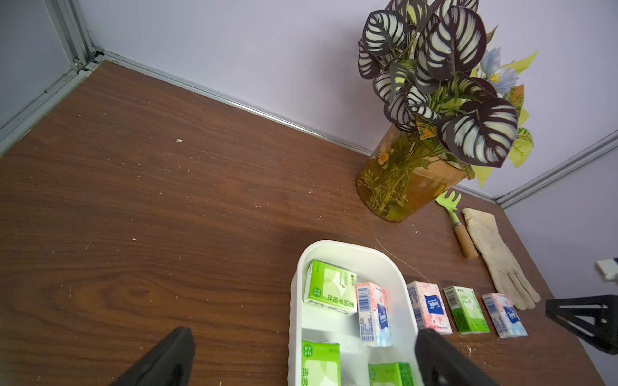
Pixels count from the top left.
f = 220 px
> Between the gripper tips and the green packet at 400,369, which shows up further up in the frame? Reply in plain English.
In the frame, the gripper tips appear further up.
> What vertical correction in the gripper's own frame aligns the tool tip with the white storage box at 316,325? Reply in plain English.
The up/down move of the end effector in its own frame that lines it up with the white storage box at 316,325 is 18 centimetres down.
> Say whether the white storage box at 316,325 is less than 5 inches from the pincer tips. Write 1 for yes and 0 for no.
0
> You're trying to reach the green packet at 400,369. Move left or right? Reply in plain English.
From the hand's current position, the green packet at 400,369 is to the right.
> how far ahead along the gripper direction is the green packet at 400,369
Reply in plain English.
Along the tool axis, the green packet at 400,369 sits beyond the tool tip by 9 centimetres.
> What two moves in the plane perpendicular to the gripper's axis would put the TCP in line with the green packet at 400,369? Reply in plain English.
Aligning the claw with the green packet at 400,369 in the end effector's frame takes 11 centimetres right and 19 centimetres down.
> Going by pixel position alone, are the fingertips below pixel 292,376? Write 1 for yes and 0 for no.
0.
